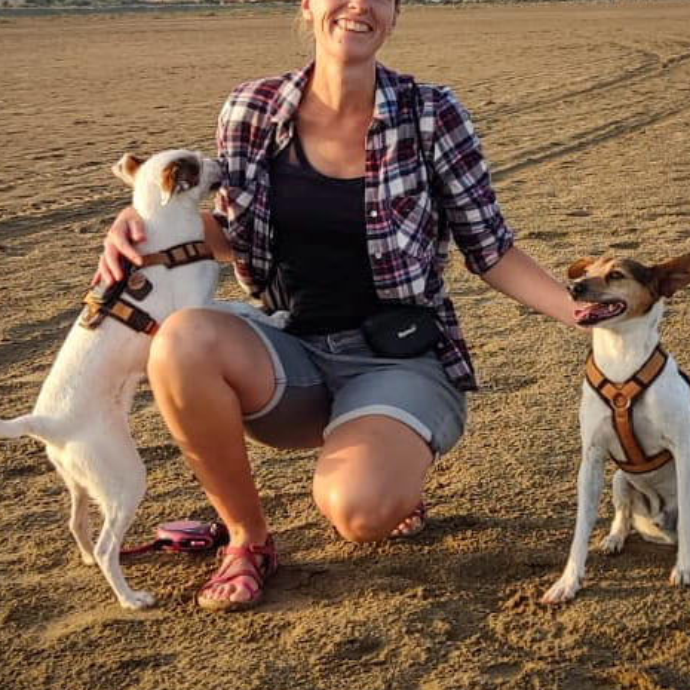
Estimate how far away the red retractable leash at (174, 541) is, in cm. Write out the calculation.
Endpoints: (122, 549), (226, 542)
Physical size: about 36.1 cm
Size in pixels = sqrt((226 - 122)^2 + (549 - 542)^2) = 104 px
Focal length: about 1060 px
Distance from the camera = focal length * physical size / size in pixels = 1060 * 36.1 / 104 = 367.9 cm
